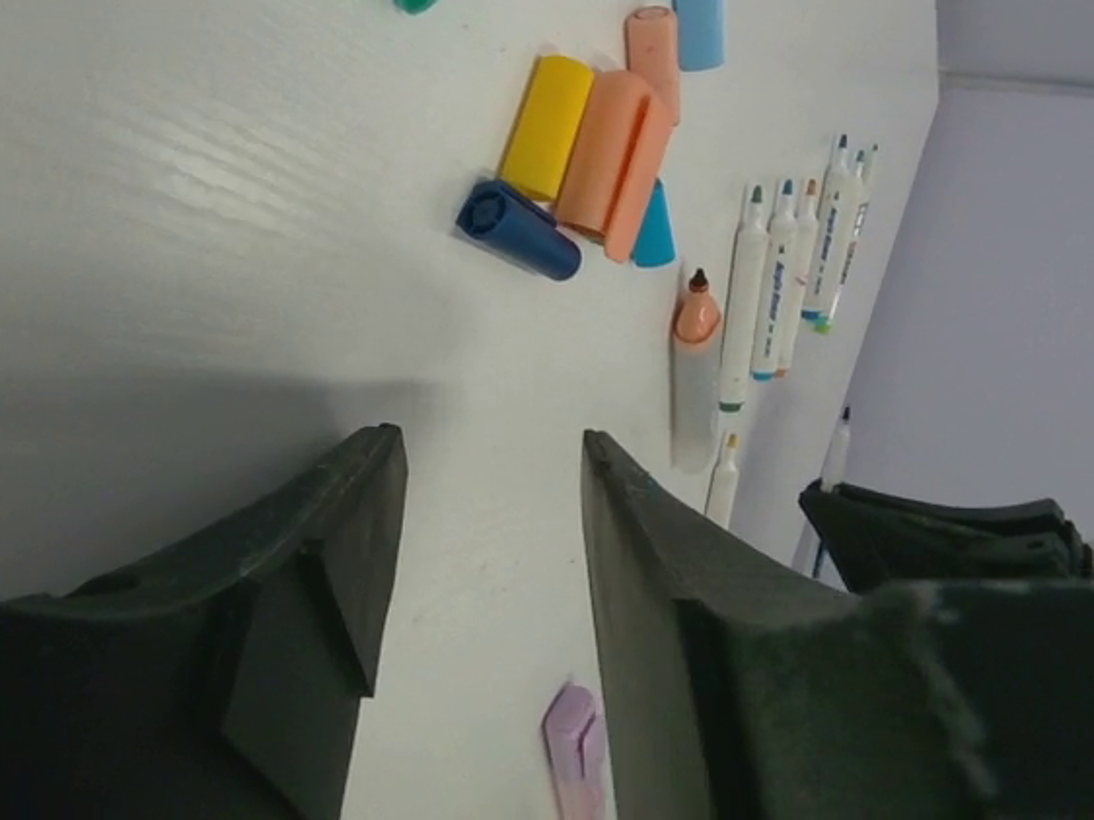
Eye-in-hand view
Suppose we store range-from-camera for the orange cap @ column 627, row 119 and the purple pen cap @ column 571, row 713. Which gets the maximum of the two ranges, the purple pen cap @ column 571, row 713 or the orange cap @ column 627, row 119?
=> The purple pen cap
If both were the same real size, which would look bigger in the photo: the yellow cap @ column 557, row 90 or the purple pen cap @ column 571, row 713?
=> The yellow cap
